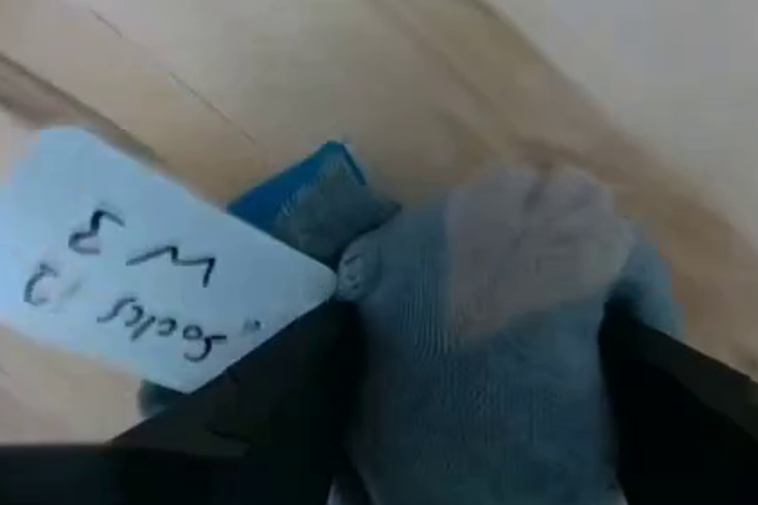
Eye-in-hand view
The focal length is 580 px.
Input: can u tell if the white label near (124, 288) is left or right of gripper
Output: left
